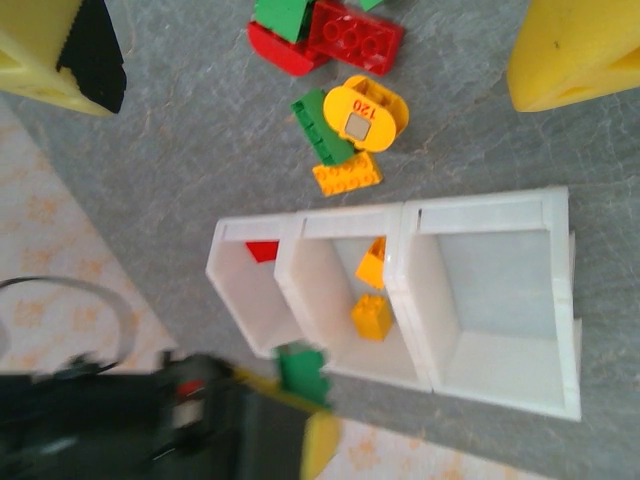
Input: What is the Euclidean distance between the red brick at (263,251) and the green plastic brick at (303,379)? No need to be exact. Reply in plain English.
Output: The direct distance between the red brick at (263,251) and the green plastic brick at (303,379) works out to 26cm.
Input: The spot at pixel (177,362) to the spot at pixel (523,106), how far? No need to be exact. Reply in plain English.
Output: Measured in 3D, the distance from the spot at pixel (177,362) to the spot at pixel (523,106) is 20cm.
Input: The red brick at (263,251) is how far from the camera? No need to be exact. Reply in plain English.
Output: From the lens, the red brick at (263,251) is about 47cm away.
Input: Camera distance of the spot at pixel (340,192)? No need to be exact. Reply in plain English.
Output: Relative to the camera, the spot at pixel (340,192) sits at a depth of 39cm.
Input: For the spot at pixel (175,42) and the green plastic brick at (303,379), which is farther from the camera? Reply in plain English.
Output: Between the green plastic brick at (303,379) and the spot at pixel (175,42), the one that lies farther from the camera is the spot at pixel (175,42).
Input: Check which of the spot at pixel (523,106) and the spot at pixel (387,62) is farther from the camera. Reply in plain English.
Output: Depth comparison of the spot at pixel (523,106) and the spot at pixel (387,62): the farther is the spot at pixel (387,62).
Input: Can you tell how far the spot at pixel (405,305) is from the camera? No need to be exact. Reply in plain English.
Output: From the lens, the spot at pixel (405,305) is about 33cm away.
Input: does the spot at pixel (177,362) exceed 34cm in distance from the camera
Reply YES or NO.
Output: NO
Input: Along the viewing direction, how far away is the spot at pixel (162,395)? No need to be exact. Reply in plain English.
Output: Relative to the camera, the spot at pixel (162,395) sits at a depth of 19cm.
